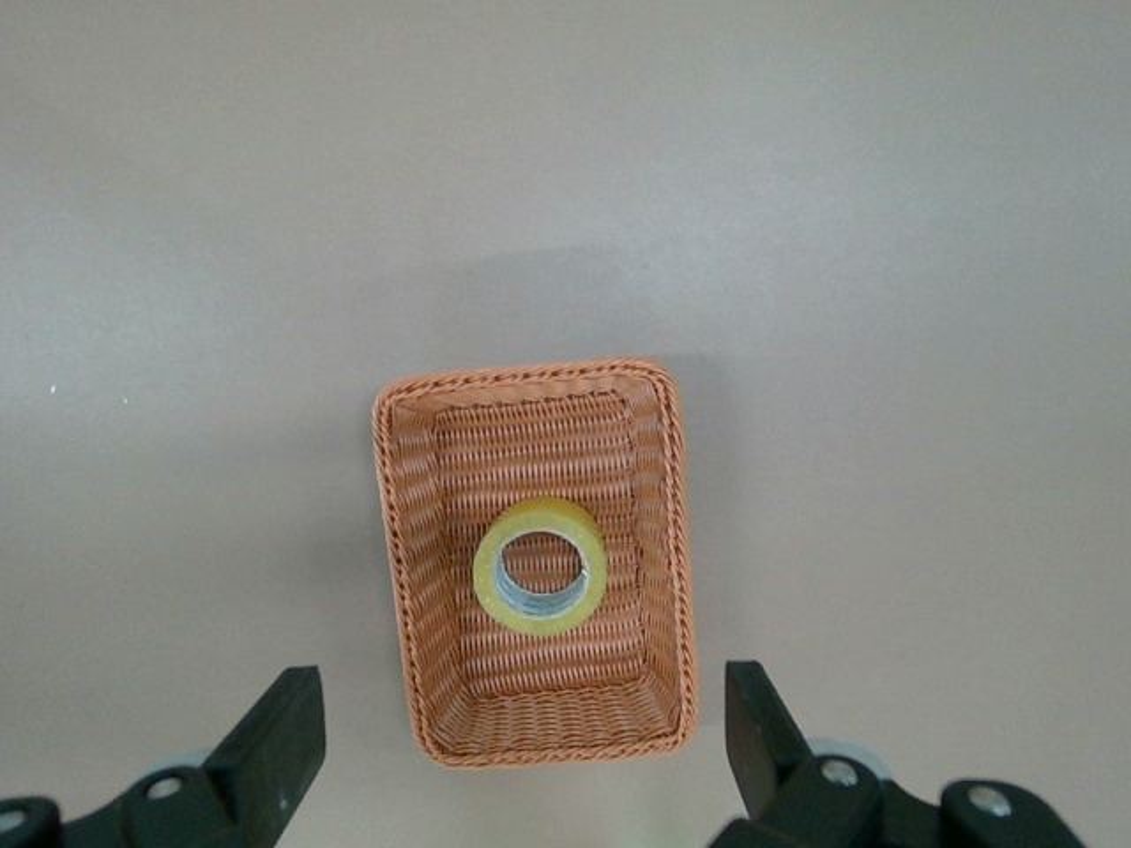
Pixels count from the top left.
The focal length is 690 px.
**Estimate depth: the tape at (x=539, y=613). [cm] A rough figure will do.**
59

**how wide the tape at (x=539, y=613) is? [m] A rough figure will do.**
0.11

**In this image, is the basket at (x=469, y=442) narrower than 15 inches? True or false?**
true

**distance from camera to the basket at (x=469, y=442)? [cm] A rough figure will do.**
60

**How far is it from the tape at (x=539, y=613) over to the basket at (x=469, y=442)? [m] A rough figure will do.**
0.16

